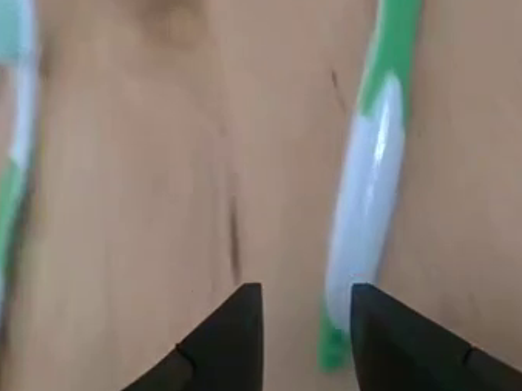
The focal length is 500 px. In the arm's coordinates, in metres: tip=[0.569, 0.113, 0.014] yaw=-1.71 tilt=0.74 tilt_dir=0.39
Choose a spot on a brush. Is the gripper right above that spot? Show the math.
Brush: at (368, 178)
Spot straight below the gripper: (330, 309)
Offset right in the image ≈ 0.012 m
Offset up in the image ≈ 0.032 m
Image right, in the arm's axes = (cos(yaw), sin(yaw)) = (cos(-1.71), sin(-1.71)) = (-0.139, -0.990)
Image up, in the arm's axes = (-sin(yaw), cos(yaw)) = (0.990, -0.139)
Move = offset right × image right + offset up × image up = 0.012 × (-0.139, -0.990) + 0.032 × (0.990, -0.139) = (0.030, -0.016) m
Goal = tip + move = (0.569, 0.113) + (0.030, -0.016) = (0.599, 0.097) m
Distance to move = √(0.030² + (-0.016)²) = 0.034 m
Lined up (within 0.02 m)? 0.034 ≥ 0.02, so no
